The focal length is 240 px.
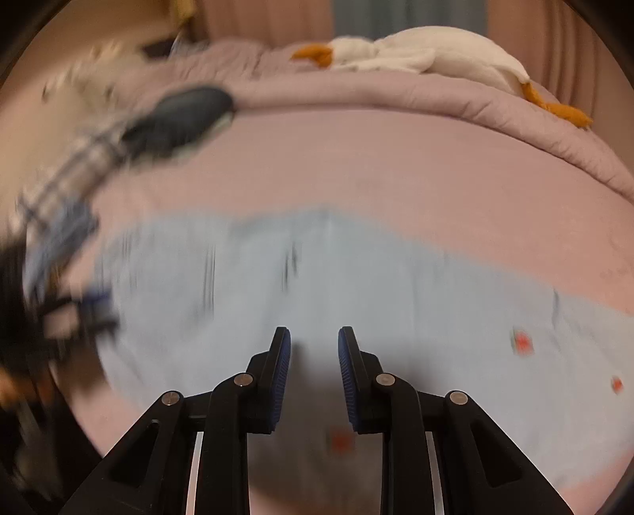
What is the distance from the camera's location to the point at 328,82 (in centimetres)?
39.1

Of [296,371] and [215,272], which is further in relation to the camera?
[215,272]

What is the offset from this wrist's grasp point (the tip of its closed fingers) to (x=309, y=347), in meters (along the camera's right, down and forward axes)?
(-0.006, 0.012, 0.022)

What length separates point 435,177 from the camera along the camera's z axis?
0.834 feet

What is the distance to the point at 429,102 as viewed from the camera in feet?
1.11

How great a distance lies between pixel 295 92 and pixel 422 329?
19.81 inches

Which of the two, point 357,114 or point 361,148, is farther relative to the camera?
point 357,114

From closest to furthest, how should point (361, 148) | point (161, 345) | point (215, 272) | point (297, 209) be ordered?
point (161, 345), point (215, 272), point (297, 209), point (361, 148)

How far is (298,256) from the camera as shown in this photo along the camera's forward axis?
0.20 meters

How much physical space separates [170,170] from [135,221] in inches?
5.62

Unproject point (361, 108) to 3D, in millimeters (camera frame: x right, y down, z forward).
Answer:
(88, -324, 404)

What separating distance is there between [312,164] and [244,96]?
337 mm

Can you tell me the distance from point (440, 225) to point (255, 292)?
0.584 feet

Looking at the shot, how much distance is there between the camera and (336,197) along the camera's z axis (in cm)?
25.3

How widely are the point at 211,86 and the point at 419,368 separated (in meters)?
0.63

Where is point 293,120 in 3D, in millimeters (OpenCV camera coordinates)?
(-47, -298, 414)

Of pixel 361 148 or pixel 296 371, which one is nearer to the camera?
pixel 296 371

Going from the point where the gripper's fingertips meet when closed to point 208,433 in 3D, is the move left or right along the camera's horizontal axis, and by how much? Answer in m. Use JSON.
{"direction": "left", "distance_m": 0.031}

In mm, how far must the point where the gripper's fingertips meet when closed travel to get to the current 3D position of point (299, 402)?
43

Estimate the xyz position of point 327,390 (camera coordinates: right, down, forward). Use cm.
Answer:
(0.6, 7.1, 13.3)

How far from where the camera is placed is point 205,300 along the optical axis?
0.19 meters

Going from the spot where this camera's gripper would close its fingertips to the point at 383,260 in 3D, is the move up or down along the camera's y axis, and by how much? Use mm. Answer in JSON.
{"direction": "up", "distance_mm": 45}

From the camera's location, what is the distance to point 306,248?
0.21m

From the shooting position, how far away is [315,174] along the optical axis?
0.28 metres

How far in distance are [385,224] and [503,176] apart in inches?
8.33

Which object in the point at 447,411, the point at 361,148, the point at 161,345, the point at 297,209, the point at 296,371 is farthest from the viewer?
the point at 361,148

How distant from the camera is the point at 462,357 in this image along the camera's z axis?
13.7cm
